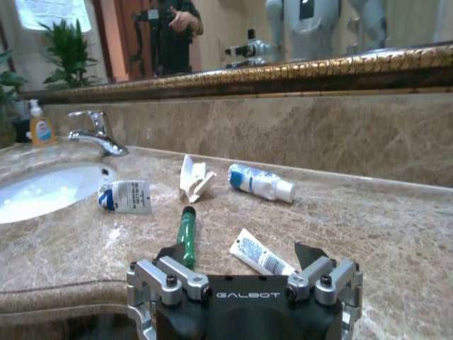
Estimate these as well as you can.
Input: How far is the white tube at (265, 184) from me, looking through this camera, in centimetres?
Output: 42.7 cm
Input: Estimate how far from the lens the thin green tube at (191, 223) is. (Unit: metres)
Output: 0.369 m
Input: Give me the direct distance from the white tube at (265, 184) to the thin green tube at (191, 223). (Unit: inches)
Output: 5.8 in
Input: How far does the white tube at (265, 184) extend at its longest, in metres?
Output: 0.138 m
